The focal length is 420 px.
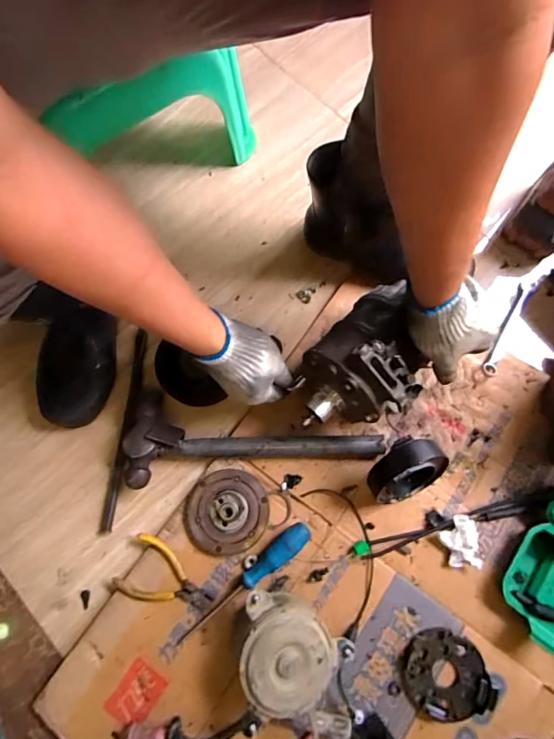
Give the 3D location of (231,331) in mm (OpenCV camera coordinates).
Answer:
(-45, -37, 416)

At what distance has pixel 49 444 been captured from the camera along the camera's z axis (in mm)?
574

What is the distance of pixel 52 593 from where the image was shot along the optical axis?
526mm

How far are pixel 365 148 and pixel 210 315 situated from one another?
226 millimetres

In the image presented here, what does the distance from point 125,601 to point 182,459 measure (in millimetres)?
175

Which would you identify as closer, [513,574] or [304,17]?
[304,17]

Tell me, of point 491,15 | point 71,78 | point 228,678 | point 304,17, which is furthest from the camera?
point 228,678

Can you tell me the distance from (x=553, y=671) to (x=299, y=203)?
68.9 cm

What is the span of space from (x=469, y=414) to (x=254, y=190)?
0.459 meters

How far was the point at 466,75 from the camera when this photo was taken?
241mm

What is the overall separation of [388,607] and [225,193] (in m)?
0.620

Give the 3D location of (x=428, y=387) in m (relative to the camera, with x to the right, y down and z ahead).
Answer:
(0.209, 0.024, 0.587)

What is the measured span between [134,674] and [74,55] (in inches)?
24.77

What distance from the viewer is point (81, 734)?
47.8cm

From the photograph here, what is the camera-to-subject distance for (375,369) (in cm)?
43.9

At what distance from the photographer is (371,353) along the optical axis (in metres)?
0.439

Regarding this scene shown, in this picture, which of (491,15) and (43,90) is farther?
(43,90)

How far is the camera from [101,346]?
0.548 m

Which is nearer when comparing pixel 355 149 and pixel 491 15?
pixel 491 15

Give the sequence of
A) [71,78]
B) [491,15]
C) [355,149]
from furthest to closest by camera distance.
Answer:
[355,149] > [71,78] > [491,15]

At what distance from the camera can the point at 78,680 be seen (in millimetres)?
492

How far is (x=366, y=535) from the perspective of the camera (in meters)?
0.536

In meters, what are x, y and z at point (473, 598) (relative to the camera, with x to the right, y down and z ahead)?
(0.239, 0.278, 0.524)
